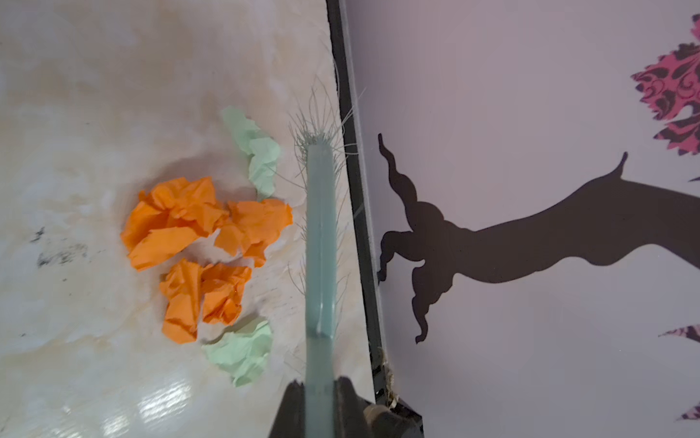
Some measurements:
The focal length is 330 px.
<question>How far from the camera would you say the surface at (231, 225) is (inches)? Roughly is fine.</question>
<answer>The depth is 9 inches.</answer>
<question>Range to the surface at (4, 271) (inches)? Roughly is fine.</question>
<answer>Close to 7 inches.</answer>
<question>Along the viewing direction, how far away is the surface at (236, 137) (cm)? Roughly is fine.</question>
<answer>Depth: 27 centimeters.</answer>
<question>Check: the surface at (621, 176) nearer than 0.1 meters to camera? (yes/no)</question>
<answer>no</answer>
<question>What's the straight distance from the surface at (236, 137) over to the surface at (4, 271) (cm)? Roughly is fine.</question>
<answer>Approximately 17 centimeters.</answer>
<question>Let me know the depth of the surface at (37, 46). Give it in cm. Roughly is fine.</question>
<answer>It's about 18 centimeters away.</answer>
